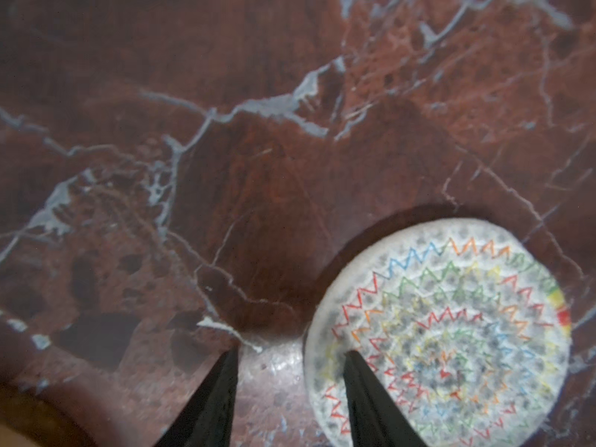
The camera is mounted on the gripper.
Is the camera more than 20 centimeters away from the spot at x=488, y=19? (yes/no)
No.
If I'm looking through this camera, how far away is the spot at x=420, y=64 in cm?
The spot at x=420, y=64 has a depth from the camera of 8.4 centimeters.
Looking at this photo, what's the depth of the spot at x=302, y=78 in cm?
The camera is separated from the spot at x=302, y=78 by 8.1 centimeters.
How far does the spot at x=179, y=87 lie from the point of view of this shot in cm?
The distance between the lens and the spot at x=179, y=87 is 7.9 centimeters.
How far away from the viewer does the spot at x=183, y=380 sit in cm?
The spot at x=183, y=380 appears at a camera distance of 9.8 centimeters.
